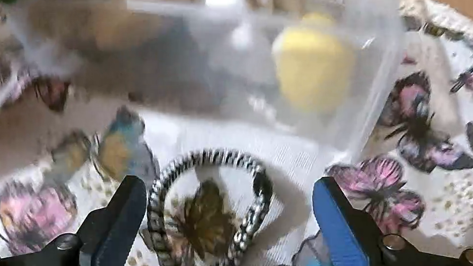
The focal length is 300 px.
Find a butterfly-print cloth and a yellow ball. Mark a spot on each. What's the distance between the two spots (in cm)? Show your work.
Butterfly-print cloth: at (467, 162), depth ≈ 13.6 cm
Yellow ball: at (315, 65), depth ≈ 11.5 cm
Offset in the image plane ≈ 11.9 cm
Depth offset = 13.6 − 11.5 = 2.1 cm
Distance = √(offset in the image plane² + depth offset²) = √(11.9² + 2.1²) = 12.1 cm
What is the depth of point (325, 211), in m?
0.099
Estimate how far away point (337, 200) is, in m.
0.094
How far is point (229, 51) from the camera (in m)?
0.128
